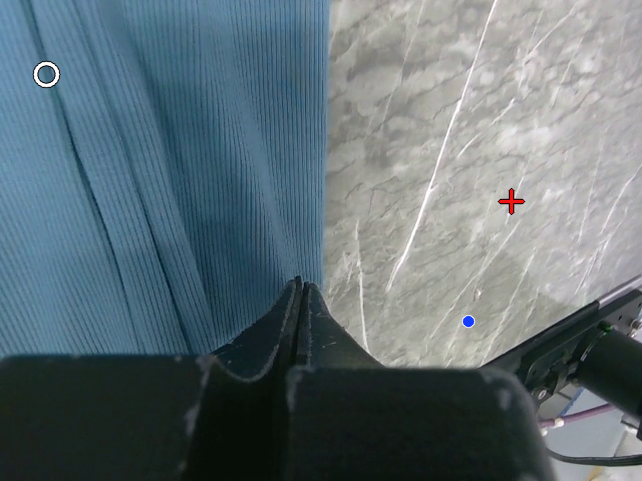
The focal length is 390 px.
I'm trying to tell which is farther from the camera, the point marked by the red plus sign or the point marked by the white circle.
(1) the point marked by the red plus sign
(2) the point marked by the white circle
(1) the point marked by the red plus sign

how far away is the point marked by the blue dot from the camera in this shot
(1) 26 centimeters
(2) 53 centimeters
(1) 26 centimeters

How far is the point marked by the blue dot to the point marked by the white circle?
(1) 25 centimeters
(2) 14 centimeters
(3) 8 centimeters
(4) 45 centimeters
(1) 25 centimeters

